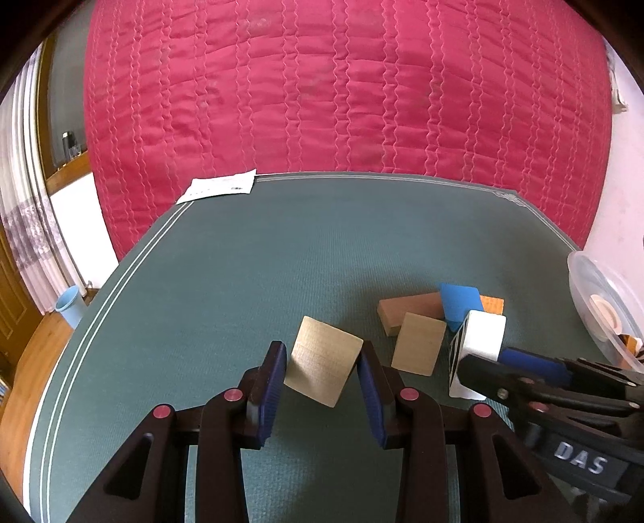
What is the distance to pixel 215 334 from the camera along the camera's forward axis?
0.581ft

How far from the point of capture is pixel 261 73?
0.36m

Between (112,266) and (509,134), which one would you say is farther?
(112,266)

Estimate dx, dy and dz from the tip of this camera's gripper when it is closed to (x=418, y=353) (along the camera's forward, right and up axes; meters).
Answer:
(0.020, 0.063, -0.012)

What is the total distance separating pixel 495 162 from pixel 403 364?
58.0 cm

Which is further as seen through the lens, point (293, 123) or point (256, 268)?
point (293, 123)

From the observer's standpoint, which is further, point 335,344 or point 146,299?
point 146,299

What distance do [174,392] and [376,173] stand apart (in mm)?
487

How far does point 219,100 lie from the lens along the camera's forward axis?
38.6 centimetres

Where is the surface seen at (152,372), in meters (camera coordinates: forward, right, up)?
(0.146, -0.130, -0.068)

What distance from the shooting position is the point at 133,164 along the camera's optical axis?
0.45m

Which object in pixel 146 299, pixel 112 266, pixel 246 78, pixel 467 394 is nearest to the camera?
pixel 467 394

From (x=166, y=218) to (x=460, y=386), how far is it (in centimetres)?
43.8

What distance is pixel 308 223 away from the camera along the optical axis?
0.30 meters

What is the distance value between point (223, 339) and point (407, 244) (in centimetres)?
21.4

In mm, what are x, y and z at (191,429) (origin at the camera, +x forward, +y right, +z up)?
(63, -43, -48)

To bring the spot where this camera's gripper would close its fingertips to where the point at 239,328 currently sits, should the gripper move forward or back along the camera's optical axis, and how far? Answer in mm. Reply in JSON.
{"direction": "forward", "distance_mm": 51}

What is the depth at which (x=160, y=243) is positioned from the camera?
28.5 centimetres

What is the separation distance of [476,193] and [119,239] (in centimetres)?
98.1

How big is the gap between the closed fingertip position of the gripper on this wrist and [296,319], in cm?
6.3

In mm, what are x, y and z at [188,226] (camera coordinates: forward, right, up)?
(315, -195, 81)

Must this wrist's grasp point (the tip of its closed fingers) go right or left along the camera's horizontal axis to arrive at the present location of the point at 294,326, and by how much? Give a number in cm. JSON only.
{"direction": "left", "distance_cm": 2.2}

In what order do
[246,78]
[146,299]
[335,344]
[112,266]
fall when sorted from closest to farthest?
[335,344] → [146,299] → [246,78] → [112,266]

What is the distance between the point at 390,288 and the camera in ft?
0.70

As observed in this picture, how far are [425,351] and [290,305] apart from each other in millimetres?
110

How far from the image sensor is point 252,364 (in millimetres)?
158

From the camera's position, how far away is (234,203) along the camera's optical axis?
364mm
